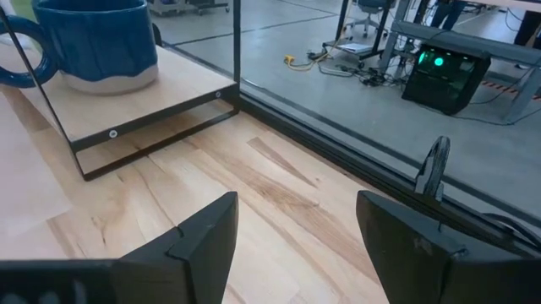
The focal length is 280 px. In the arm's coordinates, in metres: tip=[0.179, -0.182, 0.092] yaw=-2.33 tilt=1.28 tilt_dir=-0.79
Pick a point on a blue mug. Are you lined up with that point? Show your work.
Blue mug: pixel (93, 35)
Spot straight below the gripper: below the image
Error right in the image ≈ -0.188 m
Error up in the image ≈ 0.209 m
Image right, in the arm's axes = (cos(yaw), sin(yaw)) = (cos(-2.33), sin(-2.33)) = (-0.688, -0.725)
Image up, in the arm's axes = (-sin(yaw), cos(yaw)) = (0.725, -0.688)
Move = error right · image right + error up · image up = -0.188 · (-0.688, -0.725) + 0.209 · (0.725, -0.688) = (0.281, -0.007) m
New position = tip + move = (0.179, -0.182) + (0.281, -0.007) = (0.460, -0.189) m
Distance to move = √(0.281² + (-0.007)²) = 0.281 m
Lined up (within 0.02 m)? 0.281 ≥ 0.02, so no
